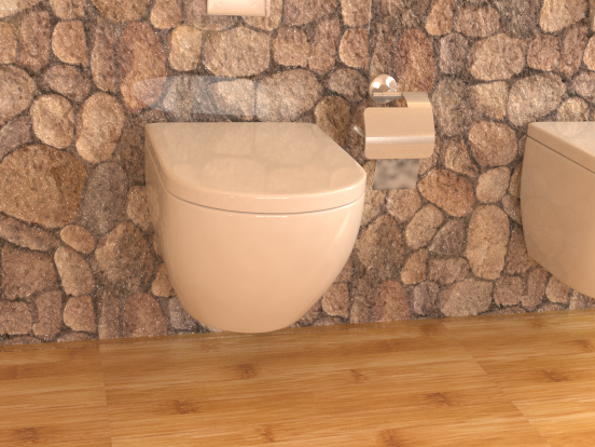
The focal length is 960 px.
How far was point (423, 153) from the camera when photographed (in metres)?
2.02

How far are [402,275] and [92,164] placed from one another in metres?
0.77

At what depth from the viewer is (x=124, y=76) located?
1970 millimetres

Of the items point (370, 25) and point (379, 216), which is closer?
point (370, 25)

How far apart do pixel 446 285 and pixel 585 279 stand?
1.20ft

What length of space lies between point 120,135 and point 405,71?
63 cm

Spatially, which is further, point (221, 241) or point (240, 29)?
point (240, 29)

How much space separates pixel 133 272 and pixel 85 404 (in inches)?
13.0

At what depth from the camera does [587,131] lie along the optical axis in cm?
216

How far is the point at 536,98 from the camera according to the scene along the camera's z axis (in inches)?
87.2

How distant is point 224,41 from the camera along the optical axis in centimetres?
200

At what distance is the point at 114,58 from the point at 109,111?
109 mm

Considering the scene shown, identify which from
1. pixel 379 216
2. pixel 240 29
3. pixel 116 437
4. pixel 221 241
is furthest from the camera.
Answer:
pixel 379 216

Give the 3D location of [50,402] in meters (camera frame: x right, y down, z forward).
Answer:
(-0.49, 0.36, 1.91)

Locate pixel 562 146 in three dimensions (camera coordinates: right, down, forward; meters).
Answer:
(0.58, -0.17, 2.07)

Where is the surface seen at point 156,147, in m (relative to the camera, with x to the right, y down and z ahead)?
(-0.27, -0.14, 1.83)

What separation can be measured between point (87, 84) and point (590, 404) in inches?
48.9

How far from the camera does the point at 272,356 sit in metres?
2.15

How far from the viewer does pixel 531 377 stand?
2114 mm

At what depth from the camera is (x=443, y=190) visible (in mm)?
2235

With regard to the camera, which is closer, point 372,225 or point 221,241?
point 221,241

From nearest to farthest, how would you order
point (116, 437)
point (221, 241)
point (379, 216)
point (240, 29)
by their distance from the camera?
point (221, 241) → point (116, 437) → point (240, 29) → point (379, 216)

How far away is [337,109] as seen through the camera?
2105mm
